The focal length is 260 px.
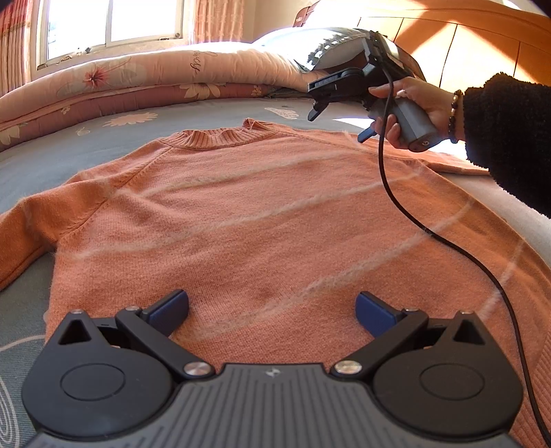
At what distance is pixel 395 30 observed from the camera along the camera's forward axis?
712 millimetres

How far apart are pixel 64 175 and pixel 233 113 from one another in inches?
15.81

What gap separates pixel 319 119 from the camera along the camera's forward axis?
1.840 feet

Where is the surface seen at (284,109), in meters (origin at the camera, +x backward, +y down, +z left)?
(-0.635, -0.333, -0.032)

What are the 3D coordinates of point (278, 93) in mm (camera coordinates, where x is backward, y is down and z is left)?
(-854, -516, -22)

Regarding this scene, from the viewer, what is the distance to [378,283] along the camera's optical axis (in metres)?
0.161

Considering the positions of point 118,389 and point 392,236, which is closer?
point 118,389

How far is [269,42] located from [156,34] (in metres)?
1.491

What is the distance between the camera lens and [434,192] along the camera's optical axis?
11.20 inches

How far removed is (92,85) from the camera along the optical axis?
53.5 centimetres

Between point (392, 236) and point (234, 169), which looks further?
point (234, 169)

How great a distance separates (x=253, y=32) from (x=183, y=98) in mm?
1841

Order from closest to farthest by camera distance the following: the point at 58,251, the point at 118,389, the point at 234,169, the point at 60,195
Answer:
the point at 118,389, the point at 58,251, the point at 60,195, the point at 234,169

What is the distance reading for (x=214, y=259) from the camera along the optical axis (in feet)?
0.563

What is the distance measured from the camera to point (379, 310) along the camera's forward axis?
0.110m

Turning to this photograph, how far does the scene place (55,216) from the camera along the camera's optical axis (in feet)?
0.542

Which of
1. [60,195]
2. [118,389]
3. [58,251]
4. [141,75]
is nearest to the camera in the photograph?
[118,389]

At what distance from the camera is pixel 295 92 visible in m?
0.866

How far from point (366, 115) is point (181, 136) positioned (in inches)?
23.87

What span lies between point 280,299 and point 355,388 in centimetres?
9.8

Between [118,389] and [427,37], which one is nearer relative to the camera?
[118,389]

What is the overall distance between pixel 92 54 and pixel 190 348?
8.264ft

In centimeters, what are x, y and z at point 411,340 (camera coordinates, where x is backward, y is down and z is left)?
(-7.4, 3.7, -4.7)
